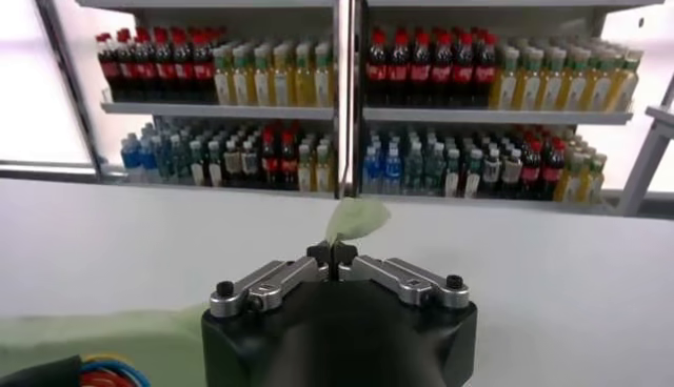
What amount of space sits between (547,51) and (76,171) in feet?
7.98

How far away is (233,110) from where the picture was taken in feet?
4.07

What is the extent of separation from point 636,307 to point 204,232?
45.1 centimetres

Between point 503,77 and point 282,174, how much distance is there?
33.36 inches

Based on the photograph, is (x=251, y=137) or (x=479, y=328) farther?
(x=251, y=137)

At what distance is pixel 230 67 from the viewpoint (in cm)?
124.2

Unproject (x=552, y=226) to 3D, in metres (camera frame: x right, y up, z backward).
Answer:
(0.263, -0.036, -0.432)

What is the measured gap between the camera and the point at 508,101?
1164mm

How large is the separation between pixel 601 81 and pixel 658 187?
48.65 inches

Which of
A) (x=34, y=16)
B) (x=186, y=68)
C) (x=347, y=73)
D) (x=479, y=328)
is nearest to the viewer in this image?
(x=479, y=328)

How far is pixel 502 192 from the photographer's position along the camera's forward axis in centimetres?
127.9

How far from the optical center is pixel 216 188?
54.79 inches

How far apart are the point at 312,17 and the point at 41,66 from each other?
66.33 inches

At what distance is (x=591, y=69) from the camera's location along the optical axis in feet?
3.60

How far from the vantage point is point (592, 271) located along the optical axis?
0.36 meters

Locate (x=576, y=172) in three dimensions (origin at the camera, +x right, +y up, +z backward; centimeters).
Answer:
(82.7, 8.7, -121.6)

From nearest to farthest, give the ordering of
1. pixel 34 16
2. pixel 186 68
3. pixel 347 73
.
pixel 347 73 < pixel 186 68 < pixel 34 16

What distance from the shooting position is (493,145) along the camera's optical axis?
4.214 feet

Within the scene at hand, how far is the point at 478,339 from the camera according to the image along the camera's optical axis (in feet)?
0.94

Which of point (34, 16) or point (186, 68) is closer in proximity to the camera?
point (186, 68)

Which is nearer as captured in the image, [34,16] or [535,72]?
[535,72]

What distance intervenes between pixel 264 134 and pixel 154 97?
1.400 feet

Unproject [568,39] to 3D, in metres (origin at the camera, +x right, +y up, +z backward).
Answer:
(0.867, 0.605, -1.321)
